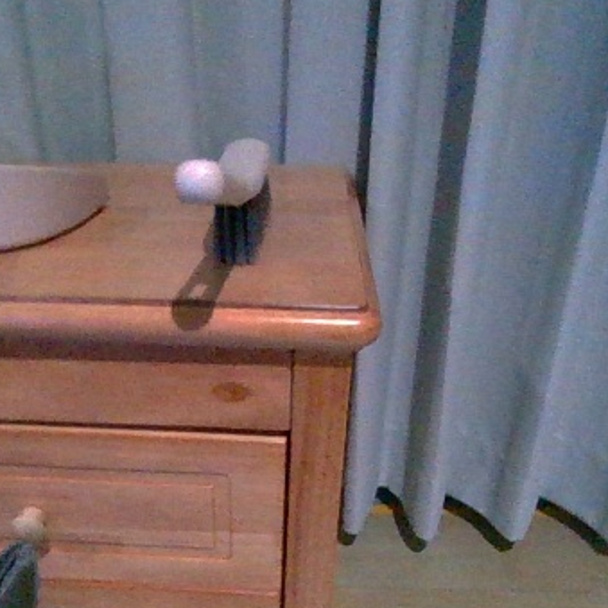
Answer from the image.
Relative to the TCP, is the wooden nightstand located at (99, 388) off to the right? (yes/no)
no
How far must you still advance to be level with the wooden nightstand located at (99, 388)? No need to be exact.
roughly 13 in
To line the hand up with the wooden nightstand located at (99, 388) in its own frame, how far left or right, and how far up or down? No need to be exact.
left: 5 in, down: 6 in
